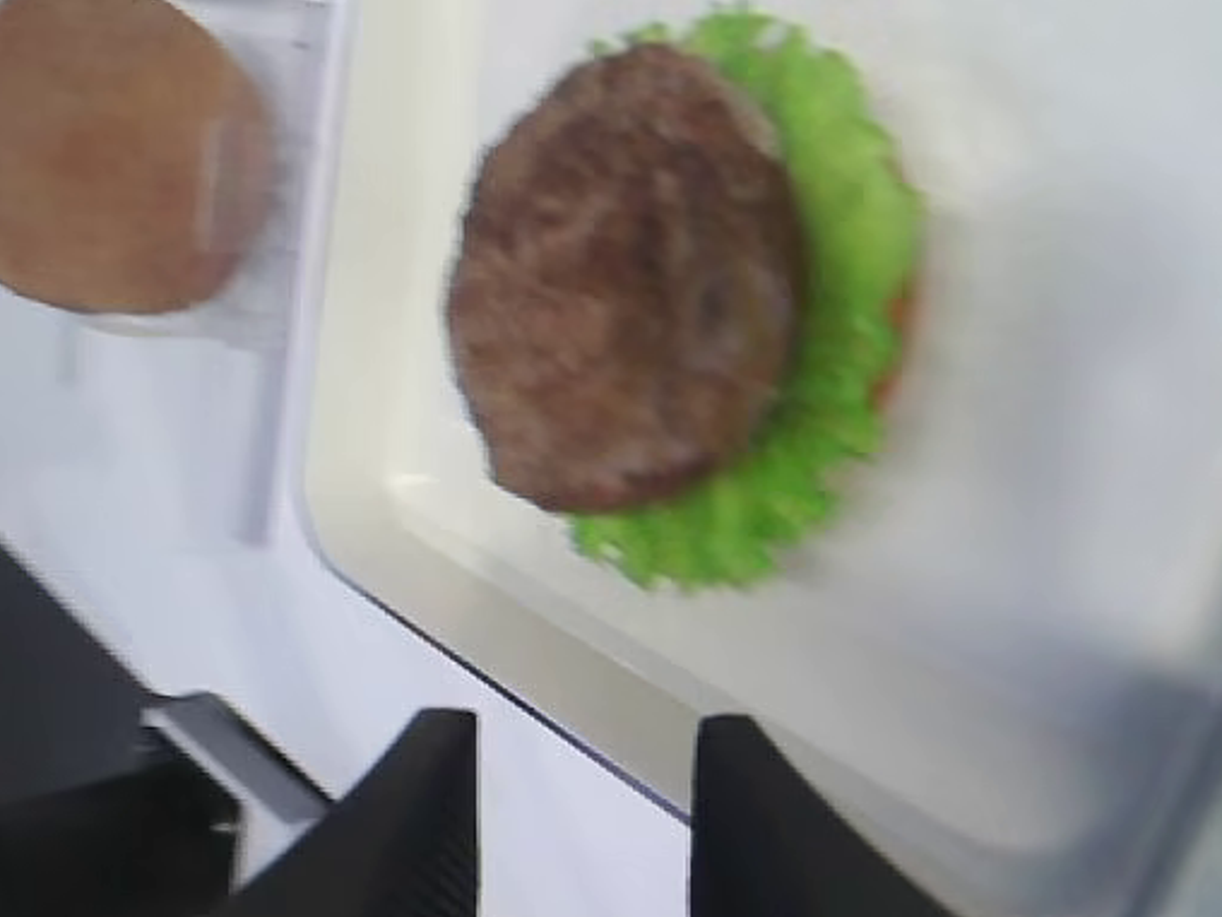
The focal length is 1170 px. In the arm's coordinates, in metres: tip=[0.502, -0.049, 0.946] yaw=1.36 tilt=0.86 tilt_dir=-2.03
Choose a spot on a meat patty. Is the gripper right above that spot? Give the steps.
Meat patty: at (629, 268)
Going straight down, the gripper lands at: (1117, 595)
Error right in the picture ≈ -0.074 m
Error up in the picture ≈ 0.055 m
Picture right, in the arm's axes = (cos(yaw), sin(yaw)) = (cos(1.36), sin(1.36)) = (0.209, 0.978)
Picture up, in the arm's axes = (-sin(yaw), cos(yaw)) = (-0.978, 0.209)
Move = error right · picture right + error up · picture up = -0.074 · (0.209, 0.978) + 0.055 · (-0.978, 0.209) = (-0.069, -0.061) m
Target = tip + move = (0.502, -0.049) + (-0.069, -0.061) = (0.433, -0.110) m
Length of the move = √((-0.069)² + (-0.061)²) = 0.092 m
Lined up (within 0.02 m)? 0.092 ≥ 0.02, so no
